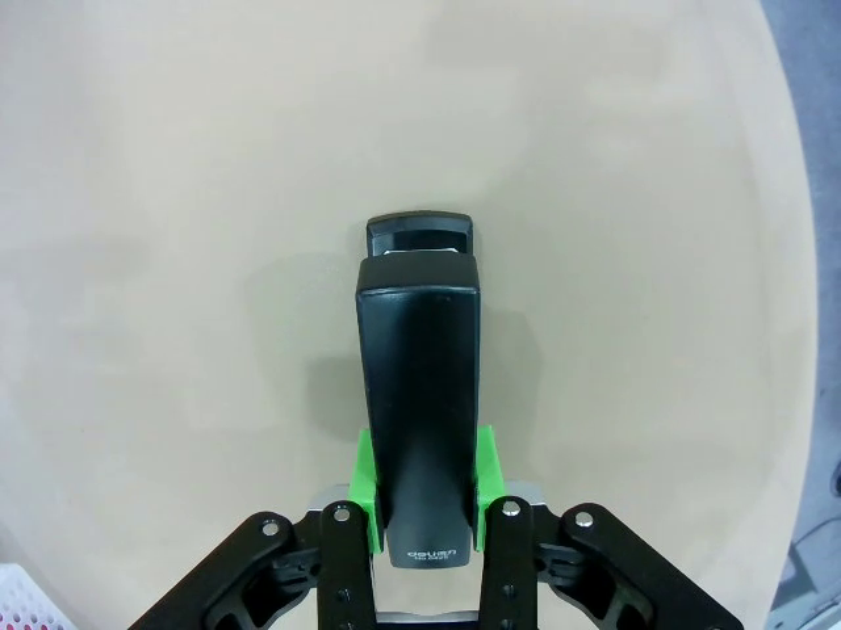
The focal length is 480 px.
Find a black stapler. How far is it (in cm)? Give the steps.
Location: (418, 395)
Opposite edges: (365, 389), (478, 389)
Size in pixels = 478 - 365 = 113 px
Actual size: about 2.5 cm
Depth = focal length * actual size / size in pixels = 480 * 2.5 / 113 = 10.6 cm
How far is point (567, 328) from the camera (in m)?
0.159
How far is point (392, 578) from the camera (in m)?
0.201
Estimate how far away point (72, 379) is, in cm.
16.8
